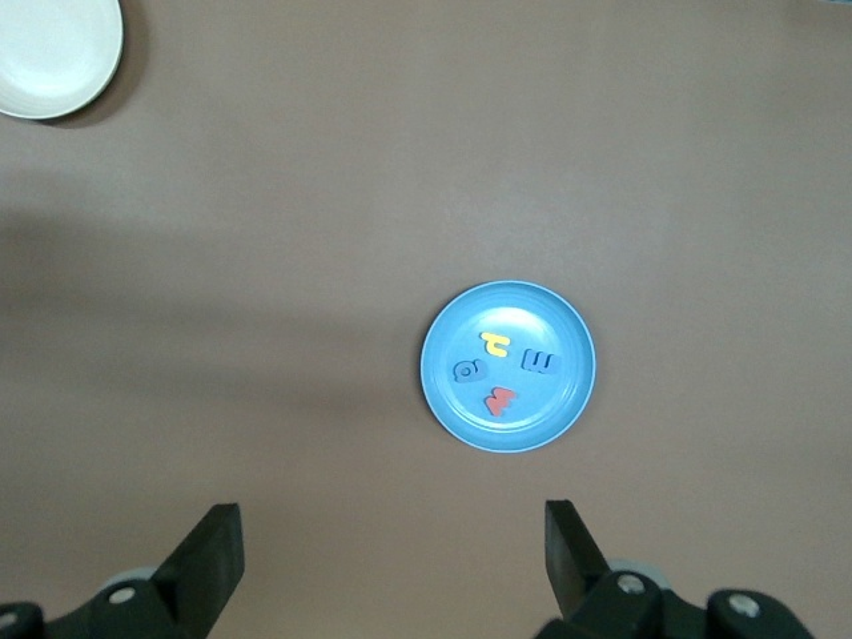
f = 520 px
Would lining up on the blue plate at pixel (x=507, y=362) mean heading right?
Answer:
yes
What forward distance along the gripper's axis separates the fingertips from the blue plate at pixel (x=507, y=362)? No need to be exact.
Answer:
43 centimeters ahead.
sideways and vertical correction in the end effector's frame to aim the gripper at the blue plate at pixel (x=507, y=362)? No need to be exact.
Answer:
You'd move 11 centimeters to the right and 4 centimeters down.
